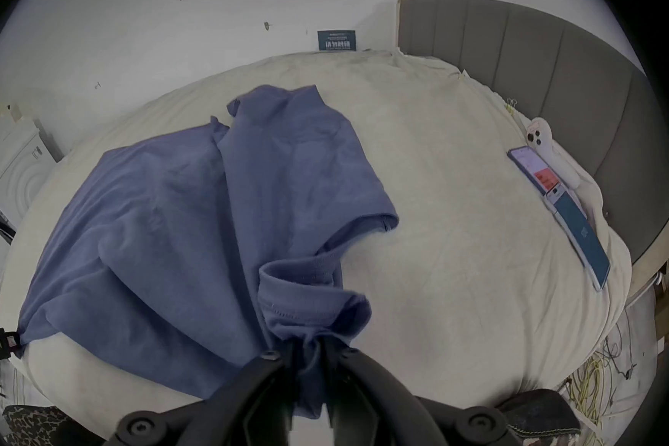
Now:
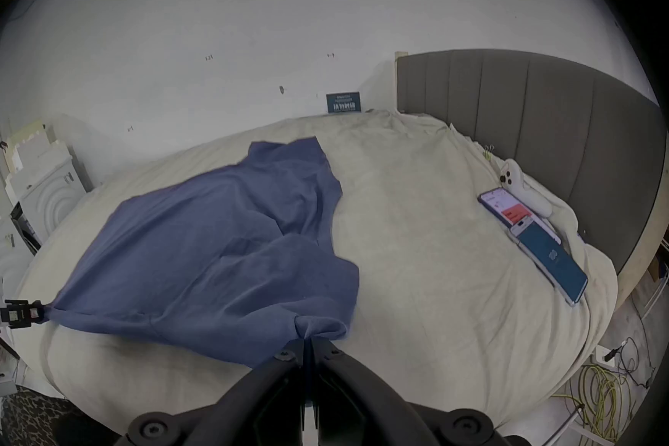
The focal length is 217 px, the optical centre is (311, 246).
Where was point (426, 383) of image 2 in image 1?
[481, 381]
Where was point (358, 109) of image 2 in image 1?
[353, 48]
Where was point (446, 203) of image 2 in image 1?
[479, 153]
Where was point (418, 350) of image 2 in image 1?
[475, 342]
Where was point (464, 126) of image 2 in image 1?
[480, 75]
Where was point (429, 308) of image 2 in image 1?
[483, 286]
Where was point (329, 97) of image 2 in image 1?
[321, 34]
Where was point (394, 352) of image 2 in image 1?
[449, 346]
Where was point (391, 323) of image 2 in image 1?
[444, 308]
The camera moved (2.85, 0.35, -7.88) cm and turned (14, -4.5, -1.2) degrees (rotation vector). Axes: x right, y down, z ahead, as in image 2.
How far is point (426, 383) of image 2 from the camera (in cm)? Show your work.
Match in image 1: (481, 381)
Lens distortion: too large to triangulate
Estimated depth ~ 14.6 cm
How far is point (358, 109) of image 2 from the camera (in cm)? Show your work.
Match in image 1: (353, 48)
Lens distortion: too large to triangulate
Estimated depth ~ 100.8 cm
